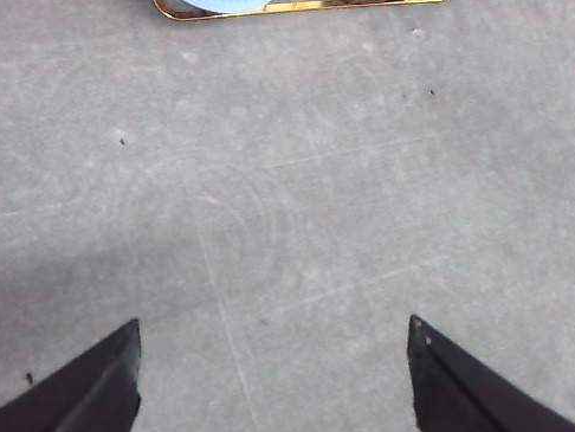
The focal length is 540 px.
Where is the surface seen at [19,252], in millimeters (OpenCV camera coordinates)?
(-127, 17, 254)

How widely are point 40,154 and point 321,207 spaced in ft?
0.512

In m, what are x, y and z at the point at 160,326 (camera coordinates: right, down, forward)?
(-0.063, 0.055, 0.267)

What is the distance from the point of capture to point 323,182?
1.073ft

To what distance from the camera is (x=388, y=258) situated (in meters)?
0.327

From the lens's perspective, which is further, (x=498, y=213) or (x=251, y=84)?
(x=498, y=213)

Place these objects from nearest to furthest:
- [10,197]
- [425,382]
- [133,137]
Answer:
[425,382], [10,197], [133,137]

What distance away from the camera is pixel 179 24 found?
0.325 m

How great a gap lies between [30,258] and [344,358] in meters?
0.170

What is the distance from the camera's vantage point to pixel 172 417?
10.11 inches

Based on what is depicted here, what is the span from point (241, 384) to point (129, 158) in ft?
0.435

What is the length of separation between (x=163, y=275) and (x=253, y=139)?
0.098 m

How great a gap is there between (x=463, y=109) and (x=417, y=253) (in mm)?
121

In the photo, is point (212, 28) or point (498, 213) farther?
point (498, 213)

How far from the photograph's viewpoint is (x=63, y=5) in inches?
11.84

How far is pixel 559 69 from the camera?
1.442 ft

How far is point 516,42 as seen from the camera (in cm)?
43.1

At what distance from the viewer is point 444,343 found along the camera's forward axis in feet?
0.374

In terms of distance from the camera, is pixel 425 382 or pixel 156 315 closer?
pixel 425 382

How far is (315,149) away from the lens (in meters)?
0.332

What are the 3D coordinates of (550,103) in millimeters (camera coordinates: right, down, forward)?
(204, -87, 422)

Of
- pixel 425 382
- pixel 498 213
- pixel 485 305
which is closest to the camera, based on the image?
pixel 425 382

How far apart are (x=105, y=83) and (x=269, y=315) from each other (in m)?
0.156
